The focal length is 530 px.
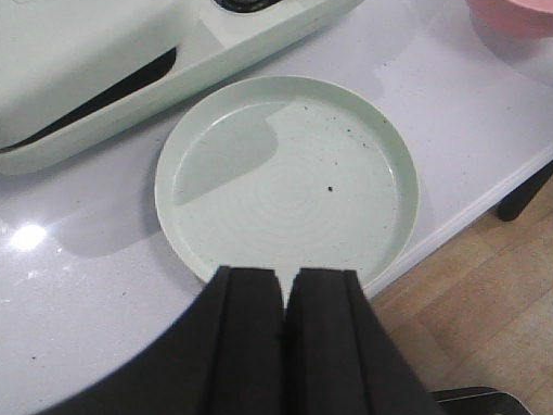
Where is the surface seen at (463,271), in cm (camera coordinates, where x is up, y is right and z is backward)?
(-14.2, 42.0, -119.5)

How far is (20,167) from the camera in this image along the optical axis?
34.2cm

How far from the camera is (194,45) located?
371mm

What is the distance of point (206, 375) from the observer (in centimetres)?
7.7

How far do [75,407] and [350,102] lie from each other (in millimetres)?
365

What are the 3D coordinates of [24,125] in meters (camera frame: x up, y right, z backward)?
(0.048, -0.147, -0.314)

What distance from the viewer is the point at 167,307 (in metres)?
0.35

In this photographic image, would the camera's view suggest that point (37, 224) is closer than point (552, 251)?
Yes

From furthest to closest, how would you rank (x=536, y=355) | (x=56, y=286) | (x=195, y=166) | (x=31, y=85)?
(x=536, y=355) → (x=195, y=166) → (x=56, y=286) → (x=31, y=85)

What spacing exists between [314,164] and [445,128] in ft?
0.37

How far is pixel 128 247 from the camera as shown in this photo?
367 millimetres

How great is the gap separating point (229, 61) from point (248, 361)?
32.8cm

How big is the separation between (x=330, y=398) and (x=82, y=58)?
11.24 inches

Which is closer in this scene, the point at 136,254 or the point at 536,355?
the point at 136,254

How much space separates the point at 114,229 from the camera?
373 mm

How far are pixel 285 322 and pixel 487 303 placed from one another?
3.843 feet

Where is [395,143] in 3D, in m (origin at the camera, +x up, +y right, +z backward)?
(0.047, 0.089, -0.394)

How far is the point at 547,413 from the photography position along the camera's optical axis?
107.7 cm

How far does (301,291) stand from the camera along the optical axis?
103 mm

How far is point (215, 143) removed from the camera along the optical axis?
39.8cm

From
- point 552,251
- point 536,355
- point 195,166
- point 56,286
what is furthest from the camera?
point 552,251

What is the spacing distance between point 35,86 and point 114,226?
0.11 metres

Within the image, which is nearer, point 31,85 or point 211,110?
point 31,85
